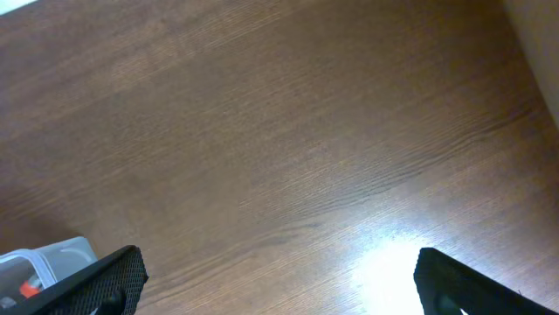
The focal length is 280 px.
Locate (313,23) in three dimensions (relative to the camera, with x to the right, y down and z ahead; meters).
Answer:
(0.050, -0.182, 0.387)

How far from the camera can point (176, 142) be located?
372 millimetres

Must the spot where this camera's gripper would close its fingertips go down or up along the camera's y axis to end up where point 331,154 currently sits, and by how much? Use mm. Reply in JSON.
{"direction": "up", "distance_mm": 38}

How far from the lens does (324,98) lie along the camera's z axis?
0.386 meters

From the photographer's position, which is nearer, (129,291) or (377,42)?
(129,291)

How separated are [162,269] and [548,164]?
1.836 ft

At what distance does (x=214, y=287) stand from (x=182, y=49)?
0.317 m

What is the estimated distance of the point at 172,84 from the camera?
0.373m

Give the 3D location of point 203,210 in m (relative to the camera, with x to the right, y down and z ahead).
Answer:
(-0.096, 0.071, 0.372)

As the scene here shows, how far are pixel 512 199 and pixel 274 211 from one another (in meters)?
0.341

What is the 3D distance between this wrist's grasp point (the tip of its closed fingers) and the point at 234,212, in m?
0.289

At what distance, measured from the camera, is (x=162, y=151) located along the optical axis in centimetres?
37.0

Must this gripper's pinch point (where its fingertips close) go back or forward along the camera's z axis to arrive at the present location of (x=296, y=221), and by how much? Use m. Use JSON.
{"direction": "forward", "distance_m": 0.286}

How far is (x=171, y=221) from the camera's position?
0.370 m

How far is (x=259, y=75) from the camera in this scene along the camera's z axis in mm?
381

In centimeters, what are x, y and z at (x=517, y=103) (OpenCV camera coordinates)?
(34.7, -7.6, 40.4)

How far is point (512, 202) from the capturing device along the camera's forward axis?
401 millimetres

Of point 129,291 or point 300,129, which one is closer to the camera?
point 129,291

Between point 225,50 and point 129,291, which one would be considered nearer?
point 129,291

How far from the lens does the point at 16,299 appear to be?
35.5cm

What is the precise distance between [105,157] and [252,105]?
203mm

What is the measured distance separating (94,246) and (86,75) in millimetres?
221

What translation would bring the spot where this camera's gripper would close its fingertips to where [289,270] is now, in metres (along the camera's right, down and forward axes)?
(0.017, 0.118, 0.284)

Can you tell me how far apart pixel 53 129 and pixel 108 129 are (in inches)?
2.72

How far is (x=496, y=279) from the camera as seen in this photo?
15.67 inches
